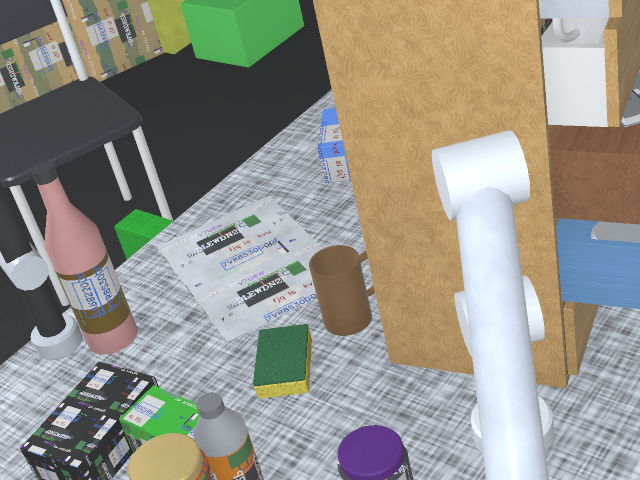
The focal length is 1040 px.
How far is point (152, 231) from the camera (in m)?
2.769
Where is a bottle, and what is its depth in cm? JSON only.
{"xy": [225, 440], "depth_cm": 118.0}
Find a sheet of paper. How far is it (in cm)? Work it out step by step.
Pixel: (245, 266)
Edge pixels: (192, 294), (309, 236)
Size in pixels = √((309 - 192)² + (294 - 236)²) = 131 px
Real size ≈ 20.8 cm
Depth = focal length · real size / size in pixels = 1040 · 20.8 / 131 = 165.1 cm
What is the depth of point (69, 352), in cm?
152.2
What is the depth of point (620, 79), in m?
1.030
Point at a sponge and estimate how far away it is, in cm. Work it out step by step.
Pixel: (283, 361)
Edge pixels: (255, 361), (310, 361)
Size in pixels = 310 - 255 = 55 px
Real size ≈ 7.4 cm
Depth = focal length · real size / size in pixels = 1040 · 7.4 / 55 = 139.9 cm
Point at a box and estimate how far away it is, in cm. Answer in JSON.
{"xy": [88, 427], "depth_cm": 130.4}
